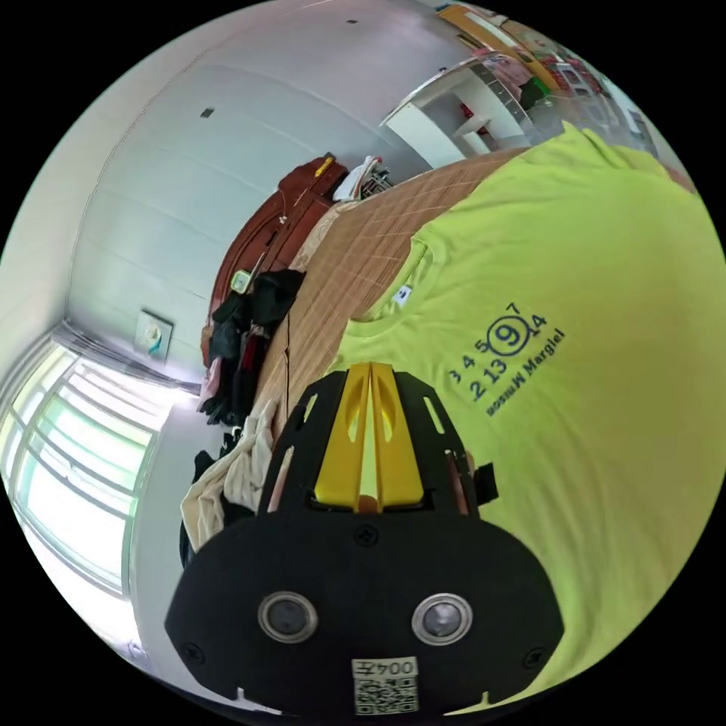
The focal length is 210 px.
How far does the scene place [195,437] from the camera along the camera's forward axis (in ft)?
5.687

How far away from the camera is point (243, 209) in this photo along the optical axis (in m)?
1.214

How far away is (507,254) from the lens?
0.168 meters

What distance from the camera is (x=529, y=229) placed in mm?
147

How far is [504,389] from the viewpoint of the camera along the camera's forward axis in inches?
5.65

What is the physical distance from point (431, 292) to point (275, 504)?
0.838ft

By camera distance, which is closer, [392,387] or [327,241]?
[392,387]

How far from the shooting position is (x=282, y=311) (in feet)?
3.558

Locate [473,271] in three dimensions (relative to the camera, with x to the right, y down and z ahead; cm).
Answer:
(11.5, -10.8, 19.7)

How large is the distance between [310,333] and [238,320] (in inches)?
34.02

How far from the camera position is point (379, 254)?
414mm

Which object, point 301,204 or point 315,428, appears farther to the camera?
point 301,204

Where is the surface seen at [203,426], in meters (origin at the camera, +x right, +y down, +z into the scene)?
(-1.713, 0.561, 1.844)

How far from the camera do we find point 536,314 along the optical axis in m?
0.135

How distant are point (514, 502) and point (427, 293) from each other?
23.2cm

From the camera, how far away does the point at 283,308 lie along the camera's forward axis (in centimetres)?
108.2

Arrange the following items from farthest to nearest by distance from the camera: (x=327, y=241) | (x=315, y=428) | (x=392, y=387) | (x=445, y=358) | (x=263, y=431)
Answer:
(x=327, y=241) > (x=263, y=431) > (x=445, y=358) > (x=392, y=387) > (x=315, y=428)

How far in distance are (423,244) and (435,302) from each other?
0.121 metres

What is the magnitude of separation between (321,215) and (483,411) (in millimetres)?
1634

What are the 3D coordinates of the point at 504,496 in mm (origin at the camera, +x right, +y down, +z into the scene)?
(95, 84, 112)

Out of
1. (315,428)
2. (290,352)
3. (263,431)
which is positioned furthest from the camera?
(290,352)

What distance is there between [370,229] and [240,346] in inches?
38.73

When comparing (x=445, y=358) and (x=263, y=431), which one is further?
(x=263, y=431)
